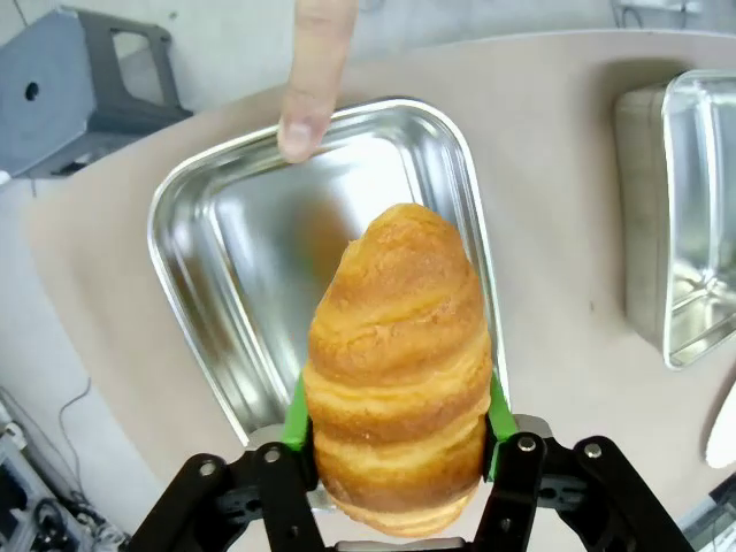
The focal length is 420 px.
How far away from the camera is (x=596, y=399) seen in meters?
0.280

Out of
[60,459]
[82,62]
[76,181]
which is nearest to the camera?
[76,181]

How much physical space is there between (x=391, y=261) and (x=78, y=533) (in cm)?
194.6

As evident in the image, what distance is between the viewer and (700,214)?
24.2 centimetres

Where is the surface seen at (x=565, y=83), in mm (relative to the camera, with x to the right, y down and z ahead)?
(110, -111, 197)

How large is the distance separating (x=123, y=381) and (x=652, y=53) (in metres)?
0.395

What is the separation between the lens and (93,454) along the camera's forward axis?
1.246 meters

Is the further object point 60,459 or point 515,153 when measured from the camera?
point 60,459

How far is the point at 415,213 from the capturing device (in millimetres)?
107

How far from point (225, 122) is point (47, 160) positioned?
26.02 inches

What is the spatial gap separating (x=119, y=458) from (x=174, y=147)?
1.540 meters

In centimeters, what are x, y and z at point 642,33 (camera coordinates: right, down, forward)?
(17.5, -15.8, 19.0)

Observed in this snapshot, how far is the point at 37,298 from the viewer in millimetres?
1035

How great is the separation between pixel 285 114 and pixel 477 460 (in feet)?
0.408

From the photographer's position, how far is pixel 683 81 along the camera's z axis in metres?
0.150

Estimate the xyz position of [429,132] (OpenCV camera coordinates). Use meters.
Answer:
(0.025, -0.060, 0.159)

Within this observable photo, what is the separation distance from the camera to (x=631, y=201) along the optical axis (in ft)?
0.693

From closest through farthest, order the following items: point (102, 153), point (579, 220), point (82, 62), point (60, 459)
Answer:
point (579, 220)
point (82, 62)
point (102, 153)
point (60, 459)

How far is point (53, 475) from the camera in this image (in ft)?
4.125

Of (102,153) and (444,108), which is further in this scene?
(102,153)

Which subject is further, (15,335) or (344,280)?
(15,335)

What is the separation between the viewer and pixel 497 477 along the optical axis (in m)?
0.087
